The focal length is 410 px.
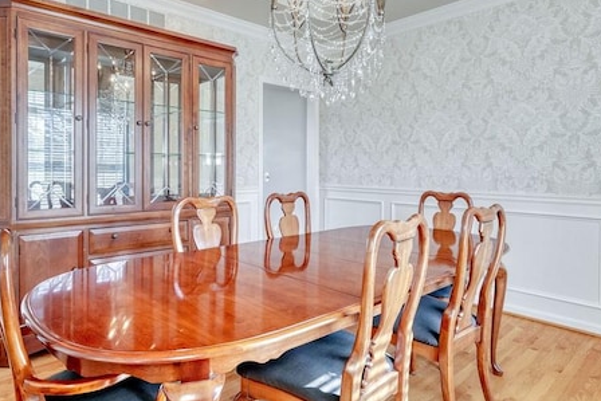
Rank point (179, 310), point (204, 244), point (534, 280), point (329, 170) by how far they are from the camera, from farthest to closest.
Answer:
point (329, 170) → point (534, 280) → point (204, 244) → point (179, 310)

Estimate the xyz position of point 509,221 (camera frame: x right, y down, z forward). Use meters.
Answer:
(1.71, 0.17, 3.40)

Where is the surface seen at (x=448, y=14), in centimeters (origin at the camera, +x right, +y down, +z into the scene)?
(133, -167, 359)

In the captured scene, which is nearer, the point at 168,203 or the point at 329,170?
the point at 168,203

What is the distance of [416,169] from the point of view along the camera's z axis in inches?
156

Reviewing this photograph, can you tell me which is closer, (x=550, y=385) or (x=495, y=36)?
(x=550, y=385)

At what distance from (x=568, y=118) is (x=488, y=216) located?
1.84 meters

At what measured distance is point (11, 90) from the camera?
227cm

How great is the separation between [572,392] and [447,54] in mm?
2728

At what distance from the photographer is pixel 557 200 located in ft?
10.2

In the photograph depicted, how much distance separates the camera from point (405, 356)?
1500 millimetres

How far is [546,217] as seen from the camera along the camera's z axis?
3.19 meters

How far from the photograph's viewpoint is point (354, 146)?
4506mm

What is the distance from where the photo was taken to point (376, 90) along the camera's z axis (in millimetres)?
4231

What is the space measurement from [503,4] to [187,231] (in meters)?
3.09

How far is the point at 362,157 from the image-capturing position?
4436 mm

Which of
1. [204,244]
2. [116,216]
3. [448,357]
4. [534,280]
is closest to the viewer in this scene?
[448,357]

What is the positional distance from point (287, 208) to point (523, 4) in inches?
98.5

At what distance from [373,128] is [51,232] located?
10.0 feet

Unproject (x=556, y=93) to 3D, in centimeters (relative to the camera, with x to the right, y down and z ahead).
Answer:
(192, -81, 306)

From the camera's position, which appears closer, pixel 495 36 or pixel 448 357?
pixel 448 357

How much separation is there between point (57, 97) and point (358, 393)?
93.9 inches

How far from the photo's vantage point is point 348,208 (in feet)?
15.2
